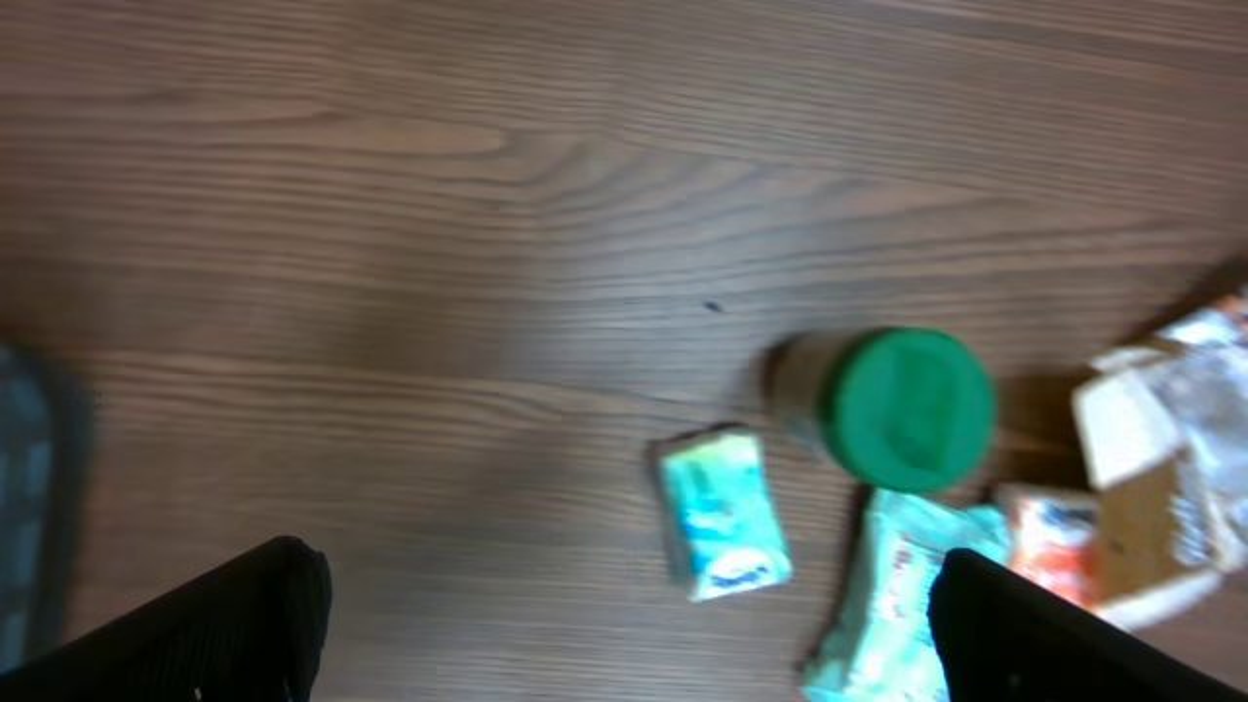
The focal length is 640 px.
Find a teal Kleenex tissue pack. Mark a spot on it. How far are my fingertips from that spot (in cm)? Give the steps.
Where the fingertips would meet: at (619, 577), depth ~ 9.5 cm
Teal Kleenex tissue pack: at (730, 552), depth ~ 29.2 cm
Forward = object depth - fingertip depth = 29.2 - 9.5 = 19.7 cm
Right of the fingertips ~ 4.9 cm
Down from the fingertips ~ 5.8 cm
Distance = sqrt(forward**2 + right**2 + down**2) = sqrt(19.7**2 + 4.9**2 + 5.8**2) = 21.1 cm
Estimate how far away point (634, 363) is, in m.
0.318
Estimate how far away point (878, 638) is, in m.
0.302
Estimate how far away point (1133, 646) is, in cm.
6.5
